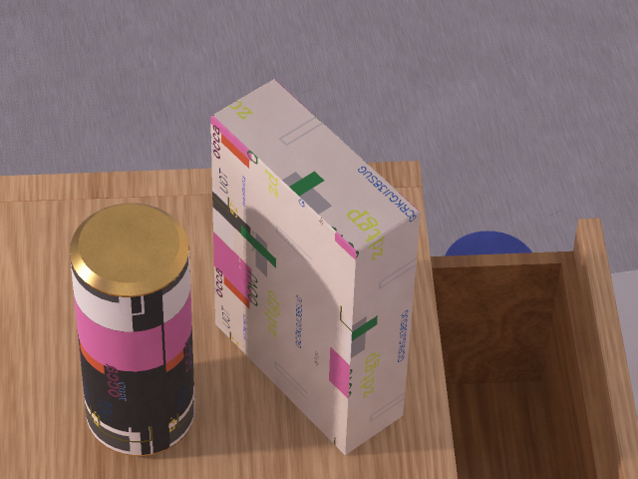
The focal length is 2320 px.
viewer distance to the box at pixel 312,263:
103.9 cm
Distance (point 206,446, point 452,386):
25.4 cm
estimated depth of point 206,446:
112.2 cm
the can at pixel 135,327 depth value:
103.3 cm
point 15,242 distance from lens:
119.9 cm
